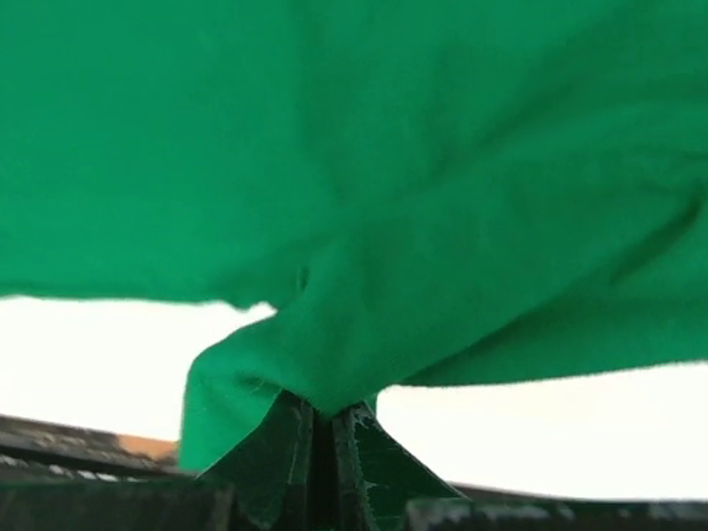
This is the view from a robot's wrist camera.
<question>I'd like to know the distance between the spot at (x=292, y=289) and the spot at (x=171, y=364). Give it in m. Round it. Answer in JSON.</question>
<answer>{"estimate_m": 0.08}</answer>
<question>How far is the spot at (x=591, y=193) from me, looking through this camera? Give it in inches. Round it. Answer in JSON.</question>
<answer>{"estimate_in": 8}</answer>
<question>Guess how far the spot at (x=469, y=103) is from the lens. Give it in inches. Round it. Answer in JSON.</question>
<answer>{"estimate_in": 8}</answer>
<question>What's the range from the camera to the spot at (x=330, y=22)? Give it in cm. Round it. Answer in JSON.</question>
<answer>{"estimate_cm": 20}</answer>
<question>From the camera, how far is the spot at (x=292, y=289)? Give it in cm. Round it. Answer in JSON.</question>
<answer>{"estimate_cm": 25}</answer>
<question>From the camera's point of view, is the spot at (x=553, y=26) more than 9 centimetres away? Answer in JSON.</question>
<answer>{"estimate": true}</answer>
